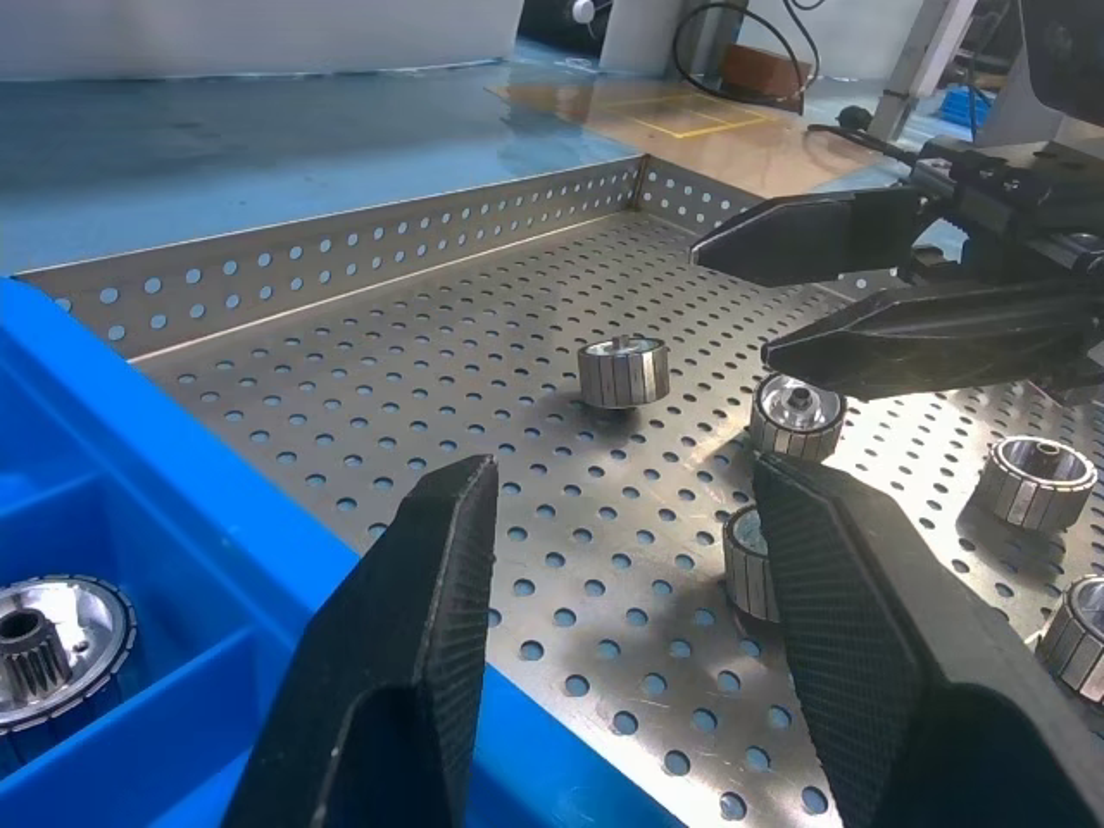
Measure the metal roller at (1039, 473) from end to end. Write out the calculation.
Physical size ≈ 3.6 cm
Edges: (1021, 525), (1051, 441)
Size in pixels = √((1051 − 1021)² + (525 − 441)²) = 89 px
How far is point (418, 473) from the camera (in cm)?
22.9
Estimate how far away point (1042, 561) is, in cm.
24.6
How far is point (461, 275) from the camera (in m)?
0.363
